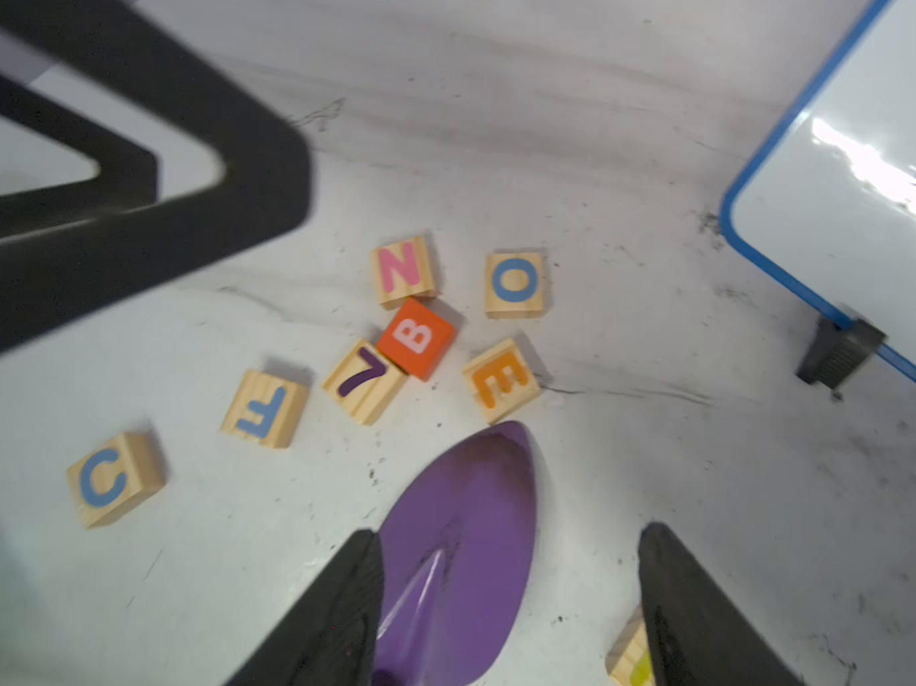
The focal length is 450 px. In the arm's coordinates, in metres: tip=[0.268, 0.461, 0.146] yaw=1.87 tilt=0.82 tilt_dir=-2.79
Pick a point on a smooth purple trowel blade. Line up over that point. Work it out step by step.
Smooth purple trowel blade: pixel (467, 494)
Spot straight below the gripper: (520, 515)
Offset right in the picture: about -0.024 m
Offset up in the picture: about 0.008 m
Picture right, in the arm's axes = (cos(yaw), sin(yaw)) = (cos(1.87), sin(1.87)) = (-0.295, 0.956)
Picture up, in the arm's axes = (-sin(yaw), cos(yaw)) = (-0.956, -0.295)
Move = offset right * picture right + offset up * picture up = -0.024 * (-0.295, 0.956) + 0.008 * (-0.956, -0.295) = (-0.001, -0.025) m
Target = tip + move = (0.268, 0.461) + (-0.001, -0.025) = (0.267, 0.436) m
Distance to move = sqrt((-0.001)^2 + (-0.025)^2) = 0.025 m
Already lined up (within 0.02 m)? 0.025 >= 0.02, so no
